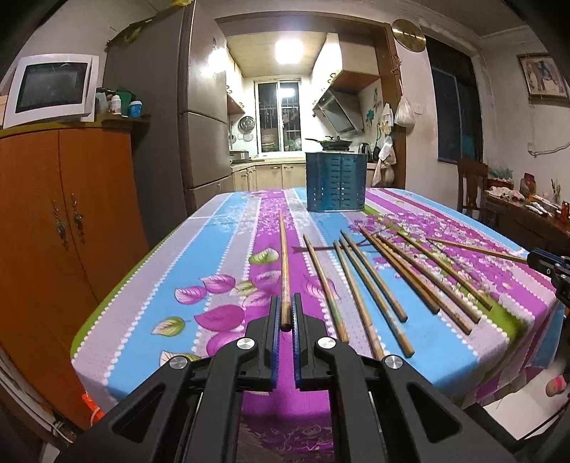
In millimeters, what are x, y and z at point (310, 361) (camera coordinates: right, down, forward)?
(10, 45, 74)

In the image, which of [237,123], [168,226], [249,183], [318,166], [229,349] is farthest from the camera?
[237,123]

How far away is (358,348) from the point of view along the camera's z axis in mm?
155

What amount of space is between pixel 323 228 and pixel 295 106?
12.294 feet

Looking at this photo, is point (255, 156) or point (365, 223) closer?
point (365, 223)

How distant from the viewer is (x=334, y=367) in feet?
0.218

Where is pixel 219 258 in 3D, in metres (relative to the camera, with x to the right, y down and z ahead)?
(-0.096, 0.024, 0.315)

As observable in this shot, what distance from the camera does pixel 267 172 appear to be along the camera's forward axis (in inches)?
125.83

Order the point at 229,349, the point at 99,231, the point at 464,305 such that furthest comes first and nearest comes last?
the point at 99,231 > the point at 464,305 > the point at 229,349

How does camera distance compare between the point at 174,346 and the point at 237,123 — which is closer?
the point at 174,346

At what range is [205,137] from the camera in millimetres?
944

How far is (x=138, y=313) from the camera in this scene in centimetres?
19.6

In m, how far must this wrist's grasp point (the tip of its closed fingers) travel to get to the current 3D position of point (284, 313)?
0.009

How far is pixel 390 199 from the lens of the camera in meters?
0.638

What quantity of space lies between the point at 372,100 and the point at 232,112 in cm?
218.8

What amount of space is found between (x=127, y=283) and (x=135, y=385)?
0.593 feet

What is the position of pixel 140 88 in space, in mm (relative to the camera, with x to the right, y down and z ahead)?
(-701, -754, 697)

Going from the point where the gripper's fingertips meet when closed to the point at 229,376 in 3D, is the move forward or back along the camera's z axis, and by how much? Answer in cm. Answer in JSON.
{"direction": "back", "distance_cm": 7.0}

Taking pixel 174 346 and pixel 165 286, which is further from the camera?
pixel 165 286

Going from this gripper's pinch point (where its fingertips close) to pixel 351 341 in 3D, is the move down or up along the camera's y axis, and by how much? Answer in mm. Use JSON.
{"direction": "down", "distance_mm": 47}

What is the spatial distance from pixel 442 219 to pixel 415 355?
455 mm

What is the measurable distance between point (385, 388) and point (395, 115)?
1816 mm

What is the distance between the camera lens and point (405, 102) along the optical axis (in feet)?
4.064

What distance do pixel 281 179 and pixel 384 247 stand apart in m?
3.075

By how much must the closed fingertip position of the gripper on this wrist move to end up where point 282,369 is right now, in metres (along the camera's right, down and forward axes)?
(-0.001, 0.059, 0.013)

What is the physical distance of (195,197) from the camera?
902 millimetres

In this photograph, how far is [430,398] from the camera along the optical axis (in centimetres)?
4.3
